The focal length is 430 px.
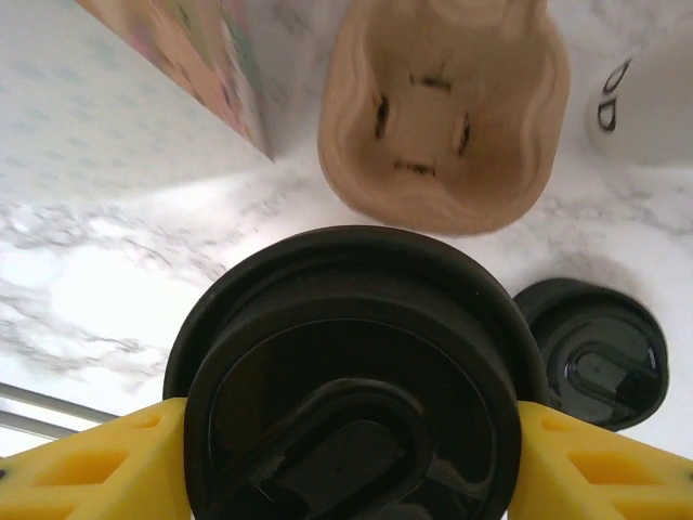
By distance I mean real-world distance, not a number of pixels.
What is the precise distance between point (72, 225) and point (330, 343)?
23.1 cm

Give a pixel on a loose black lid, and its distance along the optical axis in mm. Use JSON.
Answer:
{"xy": [597, 353], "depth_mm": 232}

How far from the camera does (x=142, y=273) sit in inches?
10.00

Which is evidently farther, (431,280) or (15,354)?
(15,354)

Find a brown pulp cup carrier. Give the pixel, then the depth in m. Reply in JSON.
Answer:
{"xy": [444, 119], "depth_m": 0.222}

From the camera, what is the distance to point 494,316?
0.307ft

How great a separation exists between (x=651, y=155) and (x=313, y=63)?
0.630 feet

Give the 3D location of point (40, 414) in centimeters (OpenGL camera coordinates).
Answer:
(-18.8, -9.3, -26.0)

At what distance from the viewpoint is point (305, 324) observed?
0.080 meters

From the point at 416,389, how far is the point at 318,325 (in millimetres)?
23

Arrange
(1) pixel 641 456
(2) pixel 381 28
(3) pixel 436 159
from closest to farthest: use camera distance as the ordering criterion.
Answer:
(1) pixel 641 456, (2) pixel 381 28, (3) pixel 436 159

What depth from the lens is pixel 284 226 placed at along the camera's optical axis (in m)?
0.256

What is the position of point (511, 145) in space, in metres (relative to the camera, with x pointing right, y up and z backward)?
(0.075, 0.053, -0.193)

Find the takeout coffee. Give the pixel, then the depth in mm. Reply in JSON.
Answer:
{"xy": [352, 367], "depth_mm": 84}

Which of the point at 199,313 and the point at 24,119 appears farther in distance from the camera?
the point at 24,119

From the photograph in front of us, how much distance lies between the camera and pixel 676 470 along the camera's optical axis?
65 millimetres

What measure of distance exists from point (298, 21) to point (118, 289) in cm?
18.9

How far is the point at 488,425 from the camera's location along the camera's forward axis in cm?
8.2

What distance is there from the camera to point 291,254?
91 millimetres

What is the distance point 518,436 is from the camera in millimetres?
81
